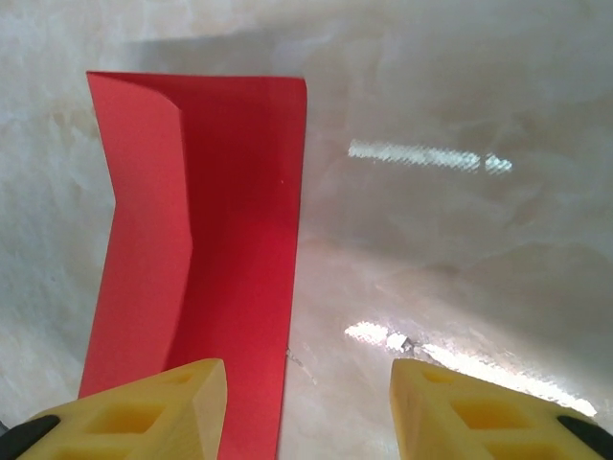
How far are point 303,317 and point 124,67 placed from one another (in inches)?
5.20

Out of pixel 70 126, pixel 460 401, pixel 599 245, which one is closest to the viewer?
pixel 460 401

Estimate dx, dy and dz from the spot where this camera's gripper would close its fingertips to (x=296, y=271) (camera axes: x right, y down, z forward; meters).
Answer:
(-0.004, -0.022, 0.044)

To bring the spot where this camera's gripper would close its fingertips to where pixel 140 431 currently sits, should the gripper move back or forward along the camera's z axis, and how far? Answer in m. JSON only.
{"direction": "back", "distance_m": 0.022}

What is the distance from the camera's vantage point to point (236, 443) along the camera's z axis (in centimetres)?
16.2

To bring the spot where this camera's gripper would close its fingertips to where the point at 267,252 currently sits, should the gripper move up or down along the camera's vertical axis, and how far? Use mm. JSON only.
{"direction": "up", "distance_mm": 29}

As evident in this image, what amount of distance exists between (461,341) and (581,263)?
3.8 centimetres

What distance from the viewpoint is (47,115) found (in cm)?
20.2

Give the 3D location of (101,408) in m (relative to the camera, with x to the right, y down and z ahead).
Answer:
(-0.037, 0.031, 0.067)

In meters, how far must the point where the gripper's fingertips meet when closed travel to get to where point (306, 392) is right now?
0.058

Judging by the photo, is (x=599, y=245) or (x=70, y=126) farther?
(x=70, y=126)

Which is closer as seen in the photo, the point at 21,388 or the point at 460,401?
the point at 460,401

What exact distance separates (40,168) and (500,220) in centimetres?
23.9

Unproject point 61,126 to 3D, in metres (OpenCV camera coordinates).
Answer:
(-0.130, -0.057, 0.197)

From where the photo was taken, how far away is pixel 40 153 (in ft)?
0.699

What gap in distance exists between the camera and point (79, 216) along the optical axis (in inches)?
8.06

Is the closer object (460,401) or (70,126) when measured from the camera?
(460,401)

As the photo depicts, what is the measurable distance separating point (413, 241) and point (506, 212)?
26 mm

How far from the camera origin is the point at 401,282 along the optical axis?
0.117m

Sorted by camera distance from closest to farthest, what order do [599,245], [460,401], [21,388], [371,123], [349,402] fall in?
[460,401] → [599,245] → [371,123] → [349,402] → [21,388]

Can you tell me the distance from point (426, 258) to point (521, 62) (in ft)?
0.183

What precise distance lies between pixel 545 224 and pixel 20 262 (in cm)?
30.1

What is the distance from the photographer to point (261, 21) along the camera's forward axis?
125mm

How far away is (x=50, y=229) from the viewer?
0.224 m

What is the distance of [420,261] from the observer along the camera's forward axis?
0.113m

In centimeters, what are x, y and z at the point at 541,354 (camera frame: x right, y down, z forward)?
(6.3, 3.2, 10.1)

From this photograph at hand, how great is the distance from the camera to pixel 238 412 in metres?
0.157
